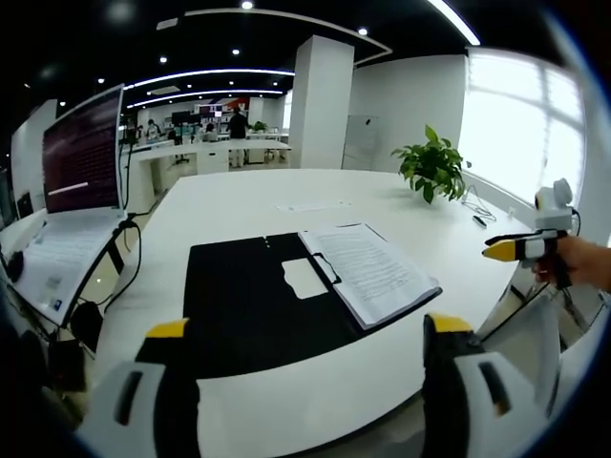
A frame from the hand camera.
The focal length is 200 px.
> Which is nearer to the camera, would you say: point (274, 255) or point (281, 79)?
point (274, 255)
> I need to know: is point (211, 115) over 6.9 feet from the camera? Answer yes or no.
Yes
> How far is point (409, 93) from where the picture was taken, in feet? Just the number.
7.5
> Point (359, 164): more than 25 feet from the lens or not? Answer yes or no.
No
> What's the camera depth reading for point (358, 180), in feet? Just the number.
3.6
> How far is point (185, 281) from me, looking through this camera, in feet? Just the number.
1.1
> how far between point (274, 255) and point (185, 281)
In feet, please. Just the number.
0.6
